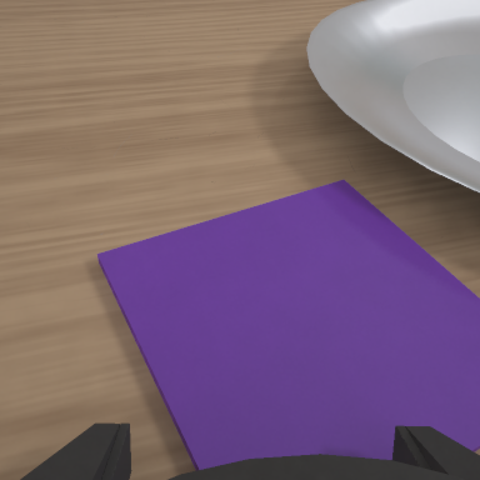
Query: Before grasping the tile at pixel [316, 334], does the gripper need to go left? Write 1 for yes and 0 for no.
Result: 0
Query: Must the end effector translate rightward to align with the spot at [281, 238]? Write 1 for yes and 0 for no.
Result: 1
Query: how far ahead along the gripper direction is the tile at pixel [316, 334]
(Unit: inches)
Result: 1.4 inches
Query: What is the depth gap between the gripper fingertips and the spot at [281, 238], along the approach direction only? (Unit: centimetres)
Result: 7.0 centimetres
